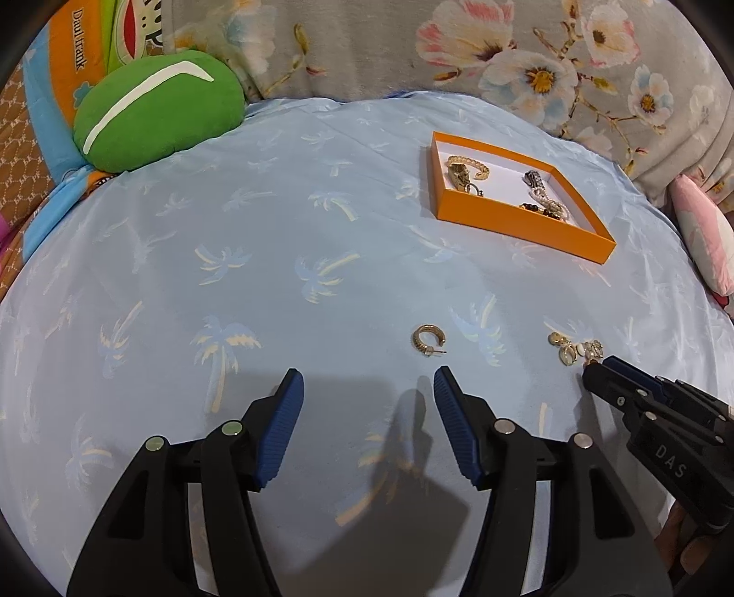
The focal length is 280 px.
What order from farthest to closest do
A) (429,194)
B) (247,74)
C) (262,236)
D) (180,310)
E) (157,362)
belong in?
(247,74)
(429,194)
(262,236)
(180,310)
(157,362)

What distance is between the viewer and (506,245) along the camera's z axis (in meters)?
0.227

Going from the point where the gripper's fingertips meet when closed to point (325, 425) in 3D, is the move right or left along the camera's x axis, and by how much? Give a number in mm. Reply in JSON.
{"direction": "left", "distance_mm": 19}

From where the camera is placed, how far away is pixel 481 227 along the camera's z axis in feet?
0.778

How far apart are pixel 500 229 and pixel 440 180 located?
0.236 ft

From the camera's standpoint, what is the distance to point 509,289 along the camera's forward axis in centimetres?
18.9

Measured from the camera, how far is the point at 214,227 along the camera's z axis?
21.0 cm

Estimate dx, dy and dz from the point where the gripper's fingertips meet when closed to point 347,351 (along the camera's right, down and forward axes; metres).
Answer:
(-0.010, -0.007, 0.017)

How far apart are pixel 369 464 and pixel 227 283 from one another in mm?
140

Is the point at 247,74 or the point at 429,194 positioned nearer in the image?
the point at 429,194

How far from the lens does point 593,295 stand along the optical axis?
196 mm

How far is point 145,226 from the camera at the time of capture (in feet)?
0.684

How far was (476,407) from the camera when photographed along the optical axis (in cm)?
8.6

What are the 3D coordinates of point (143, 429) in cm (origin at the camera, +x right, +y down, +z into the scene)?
(-11.6, 6.8, 10.0)

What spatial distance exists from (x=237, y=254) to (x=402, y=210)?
145 millimetres

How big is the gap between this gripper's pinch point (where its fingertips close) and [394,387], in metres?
0.018

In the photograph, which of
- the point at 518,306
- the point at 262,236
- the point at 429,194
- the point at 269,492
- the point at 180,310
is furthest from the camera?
the point at 429,194

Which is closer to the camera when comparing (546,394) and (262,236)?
(546,394)

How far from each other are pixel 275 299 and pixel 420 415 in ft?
0.349

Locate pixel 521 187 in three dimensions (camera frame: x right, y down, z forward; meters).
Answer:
(0.213, -0.152, 0.326)

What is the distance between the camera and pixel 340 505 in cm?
9.5

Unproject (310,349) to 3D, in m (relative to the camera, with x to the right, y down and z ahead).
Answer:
(-0.030, 0.027, 0.146)

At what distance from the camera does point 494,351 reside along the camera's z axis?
153 millimetres

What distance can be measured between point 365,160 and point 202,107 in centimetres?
33.9

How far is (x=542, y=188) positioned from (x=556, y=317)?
0.749 ft

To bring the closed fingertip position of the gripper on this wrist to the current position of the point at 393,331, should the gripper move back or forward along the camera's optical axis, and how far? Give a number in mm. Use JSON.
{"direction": "forward", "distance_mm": 27}

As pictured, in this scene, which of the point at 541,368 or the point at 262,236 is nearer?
the point at 541,368
